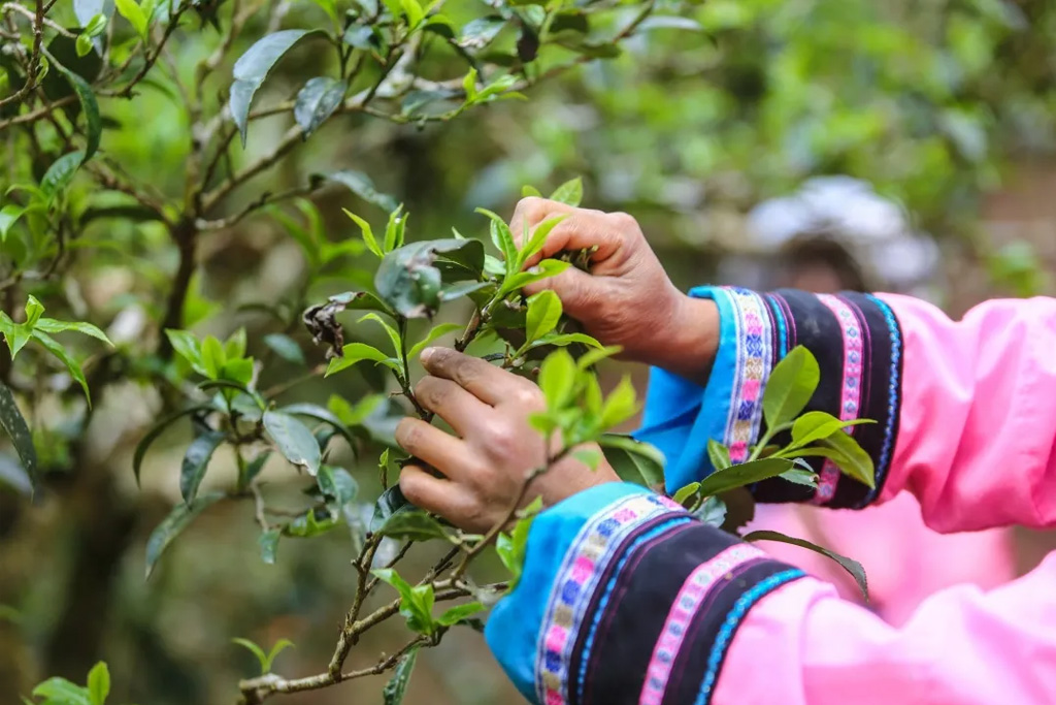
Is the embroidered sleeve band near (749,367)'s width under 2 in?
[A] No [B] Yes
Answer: [A]
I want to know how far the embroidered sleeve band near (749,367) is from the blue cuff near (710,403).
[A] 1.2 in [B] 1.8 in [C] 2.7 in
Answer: [A]
